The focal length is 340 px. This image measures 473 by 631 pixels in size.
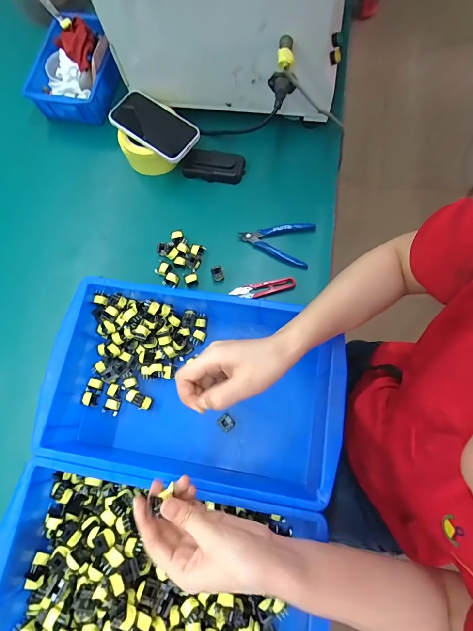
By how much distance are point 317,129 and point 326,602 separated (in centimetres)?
63.3

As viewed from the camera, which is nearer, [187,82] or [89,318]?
[89,318]

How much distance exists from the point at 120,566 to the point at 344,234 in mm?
1438

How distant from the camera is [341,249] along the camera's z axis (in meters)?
1.54

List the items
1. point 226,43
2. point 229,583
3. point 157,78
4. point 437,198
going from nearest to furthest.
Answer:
point 229,583 < point 226,43 < point 157,78 < point 437,198

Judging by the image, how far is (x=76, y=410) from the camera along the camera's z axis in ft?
1.56

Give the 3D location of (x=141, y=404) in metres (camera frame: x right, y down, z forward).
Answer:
(-0.134, 0.125, 0.471)

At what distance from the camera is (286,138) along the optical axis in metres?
0.56

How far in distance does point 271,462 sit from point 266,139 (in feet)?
1.67

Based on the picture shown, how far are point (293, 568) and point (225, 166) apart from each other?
0.54m

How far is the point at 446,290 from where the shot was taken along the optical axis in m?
0.33

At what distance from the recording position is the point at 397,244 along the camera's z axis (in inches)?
15.90

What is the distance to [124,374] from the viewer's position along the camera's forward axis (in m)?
0.49

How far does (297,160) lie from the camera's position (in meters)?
0.59

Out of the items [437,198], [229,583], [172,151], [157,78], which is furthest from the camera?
[437,198]

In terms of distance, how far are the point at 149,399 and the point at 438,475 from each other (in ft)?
1.16

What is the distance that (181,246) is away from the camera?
531 mm

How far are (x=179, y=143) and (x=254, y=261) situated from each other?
0.844 feet

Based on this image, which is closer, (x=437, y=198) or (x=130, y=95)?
(x=130, y=95)

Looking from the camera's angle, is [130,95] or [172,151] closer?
[130,95]

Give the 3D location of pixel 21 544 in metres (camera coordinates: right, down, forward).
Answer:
(-0.270, 0.287, 0.421)

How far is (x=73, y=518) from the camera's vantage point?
16.52 inches

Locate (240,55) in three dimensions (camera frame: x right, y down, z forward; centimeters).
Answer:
(0.6, -35.2, 45.4)
